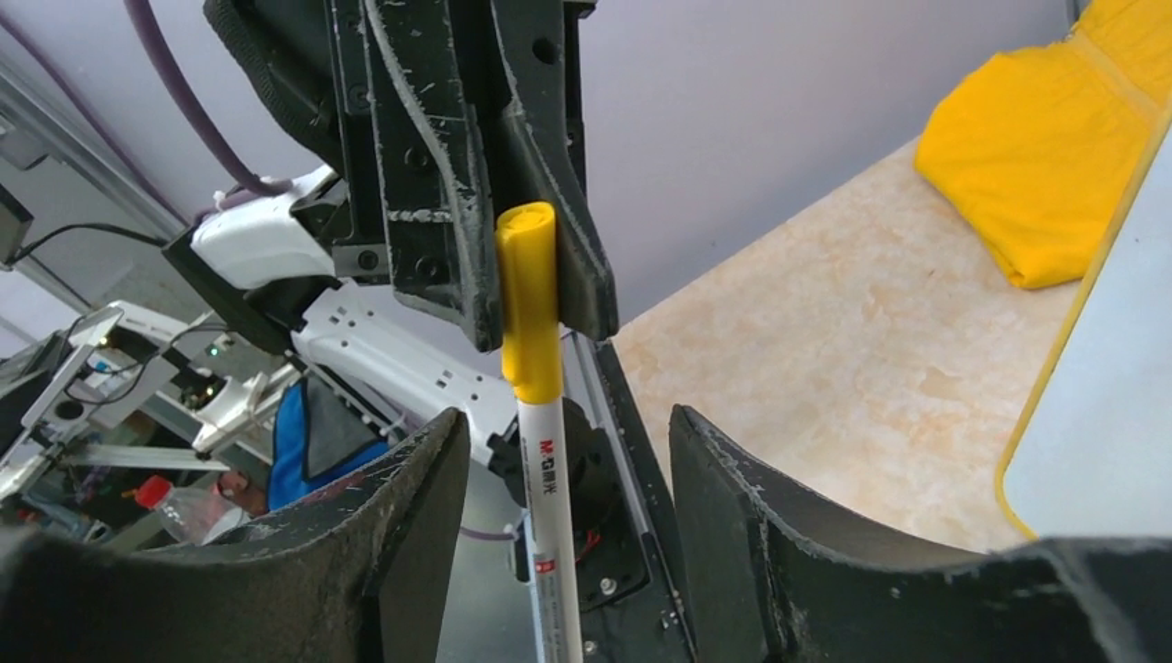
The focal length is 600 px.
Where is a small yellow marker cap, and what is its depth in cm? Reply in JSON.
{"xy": [527, 238], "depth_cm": 11.4}
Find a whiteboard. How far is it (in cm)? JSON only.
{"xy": [1088, 475], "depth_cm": 31.8}
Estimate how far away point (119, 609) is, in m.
0.041
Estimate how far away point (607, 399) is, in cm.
70.4
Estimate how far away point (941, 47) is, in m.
0.720
